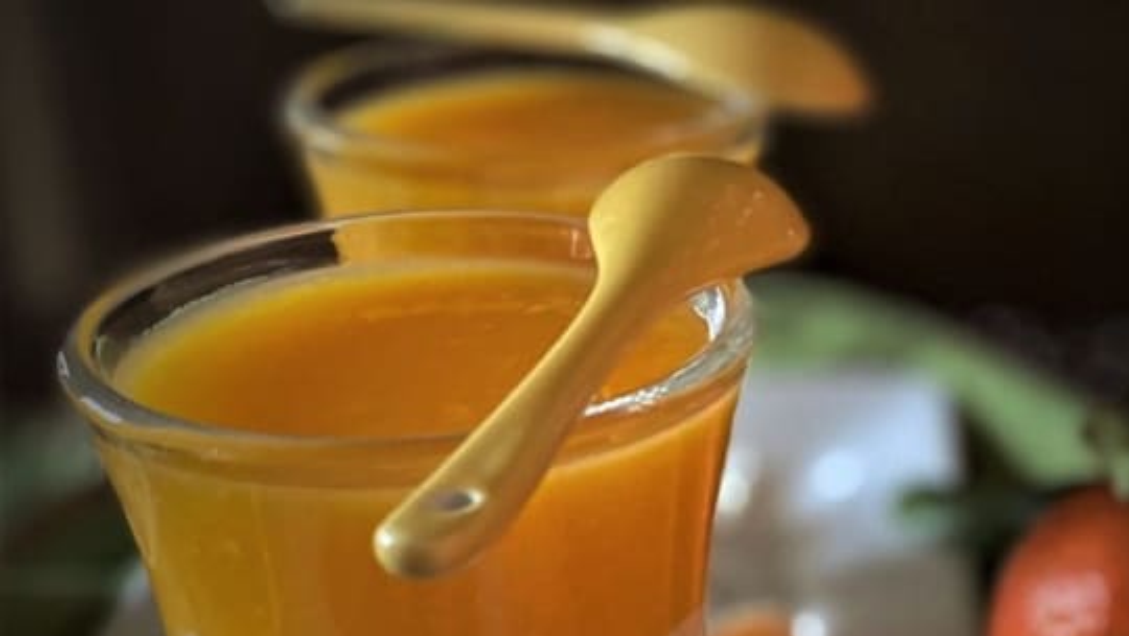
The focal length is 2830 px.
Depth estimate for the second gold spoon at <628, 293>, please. 29.5 centimetres.
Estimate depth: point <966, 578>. 42.0 centimetres.
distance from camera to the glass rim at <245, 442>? 29.1 centimetres.
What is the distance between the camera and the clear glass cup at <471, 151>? 42.0 centimetres.
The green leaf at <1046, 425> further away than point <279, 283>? Yes.
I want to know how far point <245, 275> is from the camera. 33.7 centimetres.
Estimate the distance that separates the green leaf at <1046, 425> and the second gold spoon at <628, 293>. 18.1 centimetres.
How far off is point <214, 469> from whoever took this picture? 29.5 centimetres.
